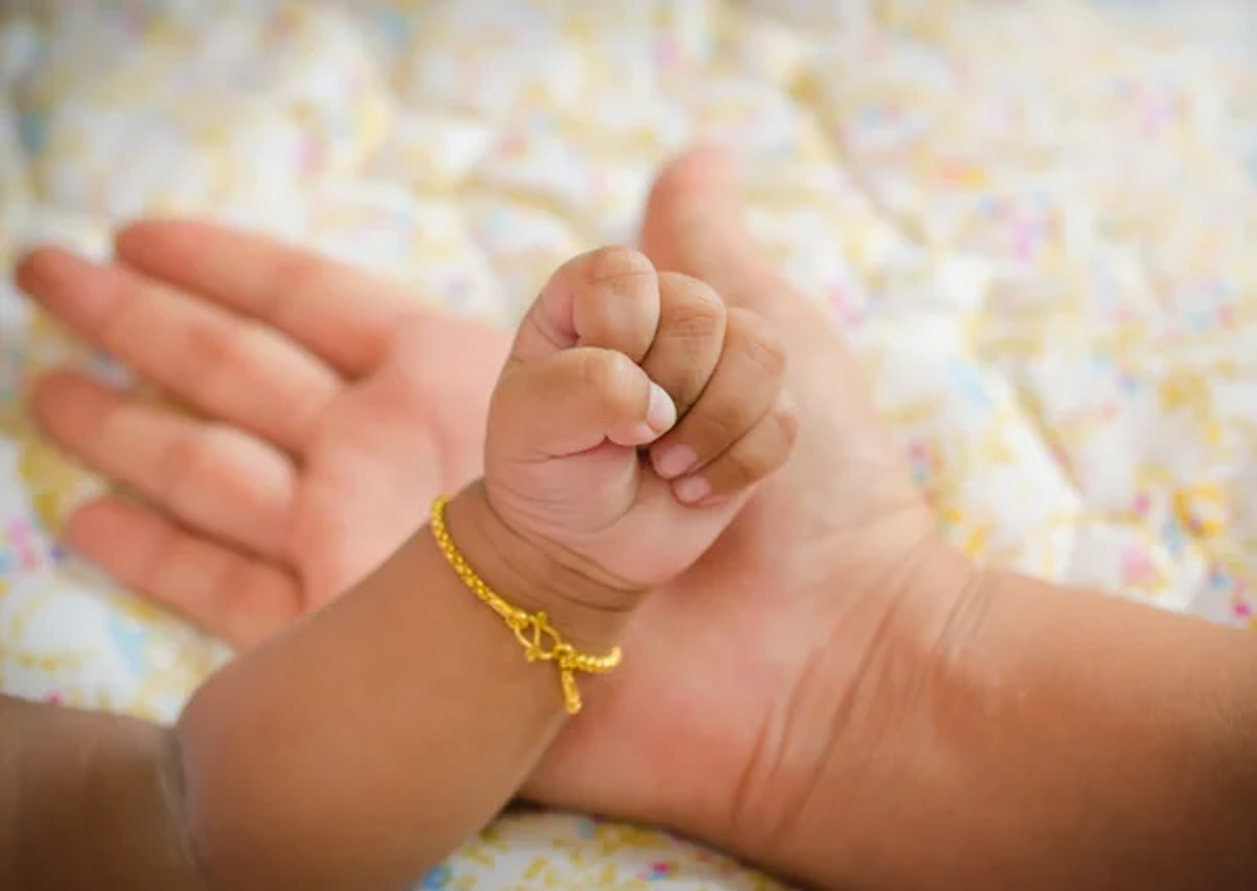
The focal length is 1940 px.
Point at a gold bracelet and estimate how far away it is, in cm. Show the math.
Location: (524, 621)
Edges: (432, 529), (579, 690)
Apparent size = √((579 - 432)² + (690 - 529)²) = 218 px
Actual size ≈ 3.3 cm
Depth = focal length · actual size / apparent size = 1940 · 3.3 / 218 = 29.4 cm
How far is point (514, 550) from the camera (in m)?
0.291
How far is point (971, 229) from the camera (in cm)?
39.6
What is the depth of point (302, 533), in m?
0.341
